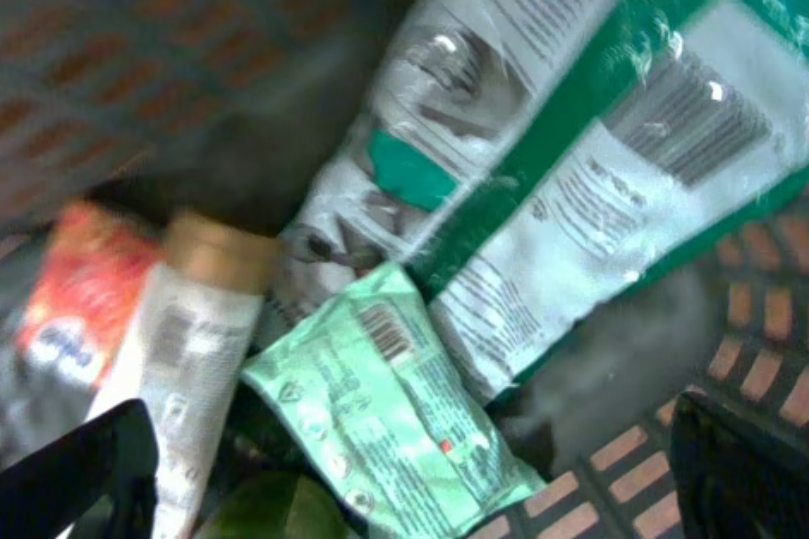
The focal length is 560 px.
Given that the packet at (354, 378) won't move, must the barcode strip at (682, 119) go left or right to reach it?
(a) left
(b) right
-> (a) left
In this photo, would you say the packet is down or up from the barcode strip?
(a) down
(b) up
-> (a) down
